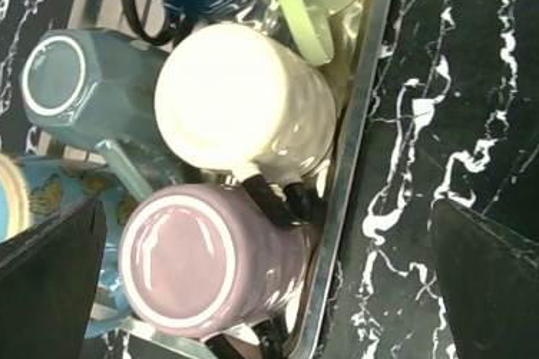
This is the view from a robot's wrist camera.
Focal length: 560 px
The range from the camera to the lilac mug is 30 cm.
Along its longest axis, the lilac mug measures 12 cm.
The lilac mug is approximately 8 cm in width.
